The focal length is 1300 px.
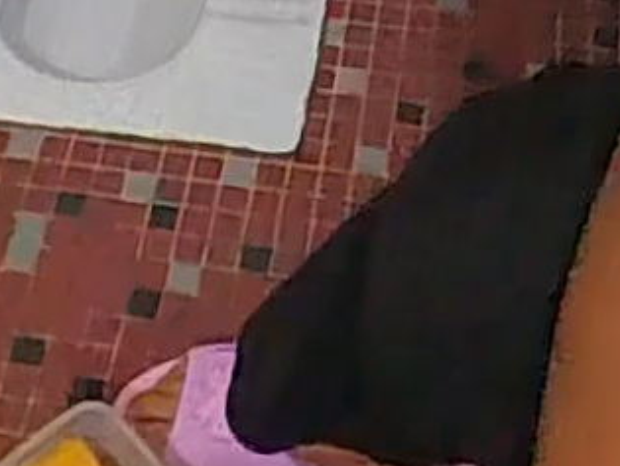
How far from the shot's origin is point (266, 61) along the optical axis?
1061 millimetres

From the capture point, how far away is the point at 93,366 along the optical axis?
90.9 centimetres

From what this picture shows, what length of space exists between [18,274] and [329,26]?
13.03 inches

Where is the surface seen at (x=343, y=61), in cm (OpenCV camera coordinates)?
(2.7, -14.0, 106.0)

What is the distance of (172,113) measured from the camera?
1.065m

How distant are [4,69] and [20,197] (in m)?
0.132

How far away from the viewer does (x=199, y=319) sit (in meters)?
0.920

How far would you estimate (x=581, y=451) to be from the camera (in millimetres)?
368

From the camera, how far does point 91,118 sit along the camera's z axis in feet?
3.429

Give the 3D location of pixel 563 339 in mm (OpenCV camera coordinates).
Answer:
(71, 30, 375)

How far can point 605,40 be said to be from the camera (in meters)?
1.057

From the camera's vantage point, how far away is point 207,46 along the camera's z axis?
41.62 inches

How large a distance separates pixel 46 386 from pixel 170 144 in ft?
0.706

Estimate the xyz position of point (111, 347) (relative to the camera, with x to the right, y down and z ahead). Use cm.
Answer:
(-14.0, 8.1, 91.3)

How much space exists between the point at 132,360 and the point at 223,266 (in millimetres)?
99

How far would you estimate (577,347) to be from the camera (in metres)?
0.371

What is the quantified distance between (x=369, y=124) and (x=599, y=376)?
671 millimetres
